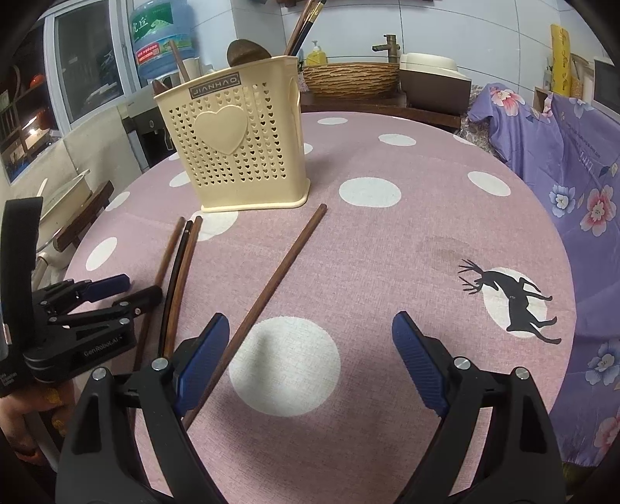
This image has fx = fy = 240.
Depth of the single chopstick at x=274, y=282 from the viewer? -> around 0.179 m
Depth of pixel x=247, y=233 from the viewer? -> around 0.230 m
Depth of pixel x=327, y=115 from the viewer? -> around 0.548 m
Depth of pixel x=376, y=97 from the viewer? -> around 0.691 m
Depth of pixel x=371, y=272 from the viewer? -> around 0.179 m
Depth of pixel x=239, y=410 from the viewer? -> around 0.114 m
